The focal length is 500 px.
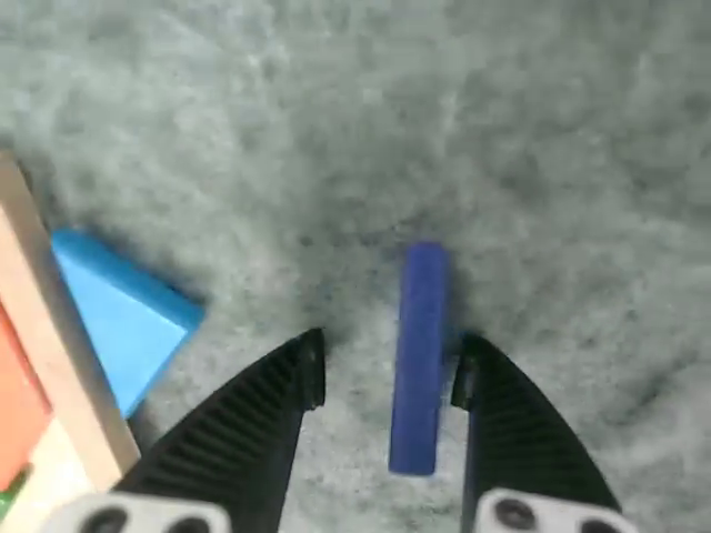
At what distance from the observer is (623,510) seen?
13.7 cm

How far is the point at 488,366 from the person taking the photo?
0.352 feet

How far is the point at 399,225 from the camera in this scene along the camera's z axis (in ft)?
0.348

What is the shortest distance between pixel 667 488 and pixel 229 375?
0.119 meters

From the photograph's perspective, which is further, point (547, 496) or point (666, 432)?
point (666, 432)

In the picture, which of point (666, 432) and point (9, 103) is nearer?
point (9, 103)

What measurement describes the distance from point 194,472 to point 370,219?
0.057 meters

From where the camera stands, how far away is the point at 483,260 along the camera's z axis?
109 millimetres

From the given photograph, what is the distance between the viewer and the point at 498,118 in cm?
9.6

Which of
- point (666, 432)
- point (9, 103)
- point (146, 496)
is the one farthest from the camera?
point (666, 432)

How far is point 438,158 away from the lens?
0.100m

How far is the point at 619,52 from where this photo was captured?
91 millimetres

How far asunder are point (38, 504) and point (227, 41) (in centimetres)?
13.6

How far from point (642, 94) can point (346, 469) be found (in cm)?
11.2

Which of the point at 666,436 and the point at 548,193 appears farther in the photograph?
the point at 666,436

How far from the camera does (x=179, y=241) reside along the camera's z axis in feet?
0.359

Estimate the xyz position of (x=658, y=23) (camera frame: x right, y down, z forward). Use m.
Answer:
(0.052, -0.043, 0.088)

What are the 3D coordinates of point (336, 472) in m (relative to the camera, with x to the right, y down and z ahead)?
(-0.008, 0.056, 0.136)

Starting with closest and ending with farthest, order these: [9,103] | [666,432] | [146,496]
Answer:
[146,496] < [9,103] < [666,432]

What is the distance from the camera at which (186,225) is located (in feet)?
0.354

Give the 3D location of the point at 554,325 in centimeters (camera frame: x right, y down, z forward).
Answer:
(4.3, 1.3, 11.5)

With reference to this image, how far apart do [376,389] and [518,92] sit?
0.245 feet
